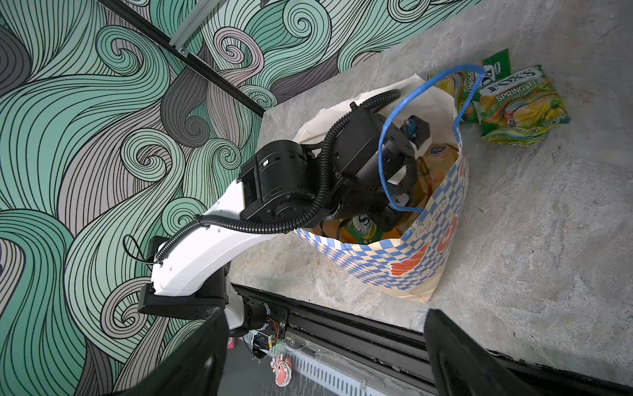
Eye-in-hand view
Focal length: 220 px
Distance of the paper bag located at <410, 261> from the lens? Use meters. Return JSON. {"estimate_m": 0.259}
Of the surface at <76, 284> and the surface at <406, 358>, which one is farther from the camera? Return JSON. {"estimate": "surface at <76, 284>"}
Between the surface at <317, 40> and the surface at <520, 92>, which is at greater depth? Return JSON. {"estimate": "surface at <317, 40>"}
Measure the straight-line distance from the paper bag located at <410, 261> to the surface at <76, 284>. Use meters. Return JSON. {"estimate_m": 0.843}
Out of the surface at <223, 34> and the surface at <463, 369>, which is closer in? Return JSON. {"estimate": "surface at <463, 369>"}
